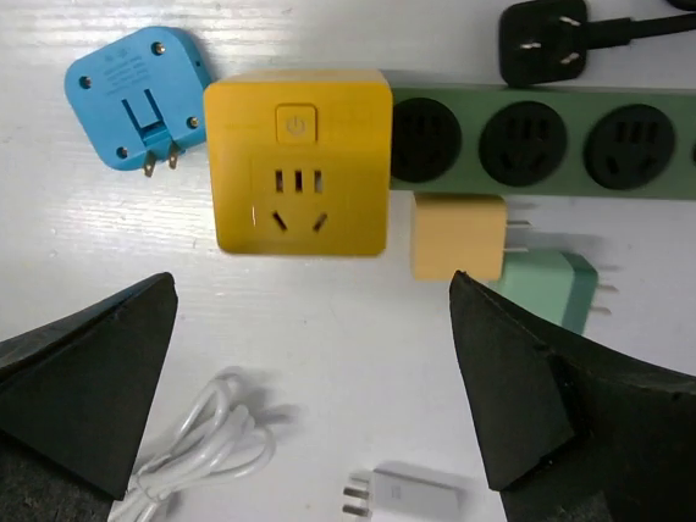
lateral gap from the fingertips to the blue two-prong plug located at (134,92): left 85 mm
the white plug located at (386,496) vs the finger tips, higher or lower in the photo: lower
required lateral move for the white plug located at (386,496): right
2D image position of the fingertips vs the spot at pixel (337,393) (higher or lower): higher
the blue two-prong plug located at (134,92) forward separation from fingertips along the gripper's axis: 109 mm
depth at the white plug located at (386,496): 295 mm
